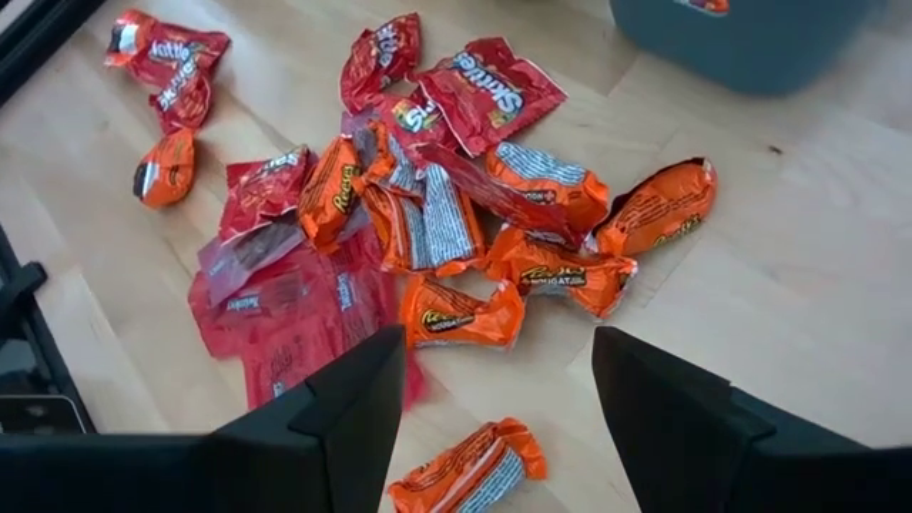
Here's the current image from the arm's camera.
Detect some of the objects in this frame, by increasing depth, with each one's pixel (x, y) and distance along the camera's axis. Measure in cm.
1. orange candy wrapper: [482, 469], 20.0 cm
2. red candy wrapper: [546, 221], 20.1 cm
3. blue-gray plastic bin: [765, 47], 20.4 cm
4. orange candy wrapper: [597, 284], 21.1 cm
5. orange candy wrapper: [673, 201], 22.0 cm
6. orange candy wrapper: [432, 314], 23.6 cm
7. orange candy wrapper: [540, 177], 24.5 cm
8. orange candy wrapper: [453, 232], 24.7 cm
9. orange candy wrapper: [398, 221], 25.7 cm
10. orange candy wrapper: [391, 170], 26.6 cm
11. red candy wrapper: [485, 93], 27.8 cm
12. black smartphone: [33, 413], 28.1 cm
13. red candy wrapper: [413, 120], 28.2 cm
14. orange candy wrapper: [328, 197], 28.3 cm
15. red candy wrapper: [260, 193], 30.5 cm
16. red candy wrapper: [382, 57], 32.1 cm
17. orange candy wrapper: [166, 174], 34.4 cm
18. red candy wrapper: [185, 101], 38.0 cm
19. red candy wrapper: [150, 49], 41.7 cm

